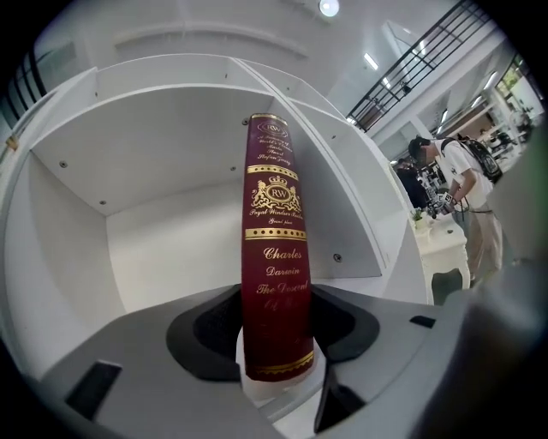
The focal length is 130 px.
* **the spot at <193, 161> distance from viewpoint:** 224 millimetres.
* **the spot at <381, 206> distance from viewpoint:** 325 millimetres.
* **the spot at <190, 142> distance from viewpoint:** 182 millimetres.
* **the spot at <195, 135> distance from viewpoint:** 176 millimetres.
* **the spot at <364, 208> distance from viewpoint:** 147 millimetres.
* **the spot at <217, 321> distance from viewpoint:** 63 millimetres.
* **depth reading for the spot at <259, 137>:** 113 millimetres.
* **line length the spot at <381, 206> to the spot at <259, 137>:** 403 millimetres.
